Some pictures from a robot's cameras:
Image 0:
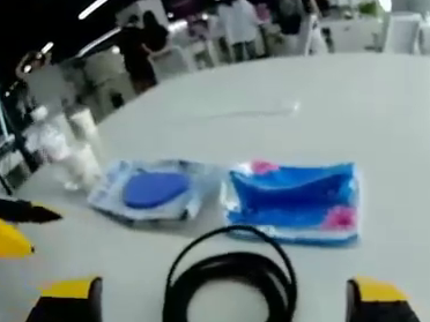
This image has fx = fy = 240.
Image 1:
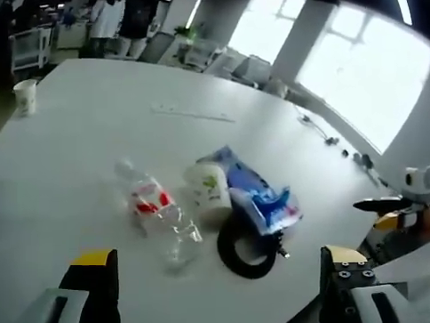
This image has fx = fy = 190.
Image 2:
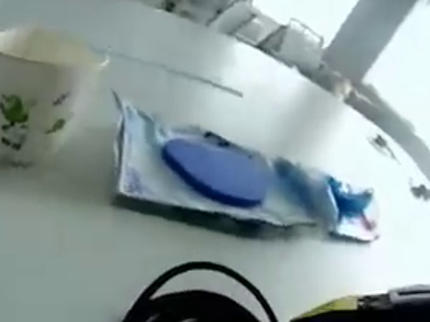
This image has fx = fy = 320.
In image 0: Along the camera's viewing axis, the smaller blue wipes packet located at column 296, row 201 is 230 mm out.
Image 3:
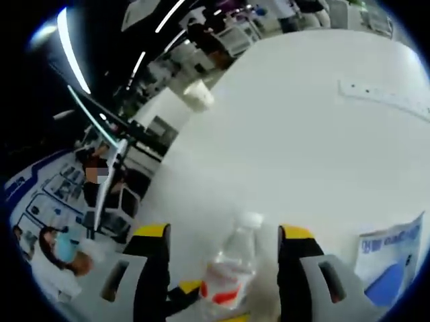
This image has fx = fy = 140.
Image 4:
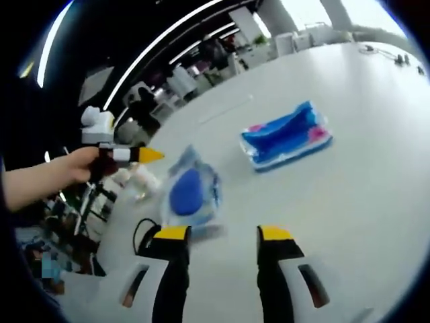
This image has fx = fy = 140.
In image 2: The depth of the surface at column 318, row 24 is 3290 mm.
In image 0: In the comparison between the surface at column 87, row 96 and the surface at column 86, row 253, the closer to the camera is the surface at column 86, row 253.
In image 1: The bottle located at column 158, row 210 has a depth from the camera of 220 mm.
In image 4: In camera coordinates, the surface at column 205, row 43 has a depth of 1842 mm.
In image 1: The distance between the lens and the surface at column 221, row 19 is 3949 mm.
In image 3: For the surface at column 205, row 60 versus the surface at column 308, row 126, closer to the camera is the surface at column 308, row 126.
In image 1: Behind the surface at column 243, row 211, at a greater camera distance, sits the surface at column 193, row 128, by 244 mm.
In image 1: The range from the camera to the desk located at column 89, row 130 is 354 mm.
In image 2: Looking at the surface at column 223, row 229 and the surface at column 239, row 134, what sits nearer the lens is the surface at column 223, row 229.
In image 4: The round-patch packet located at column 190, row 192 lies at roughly 251 mm from the camera.
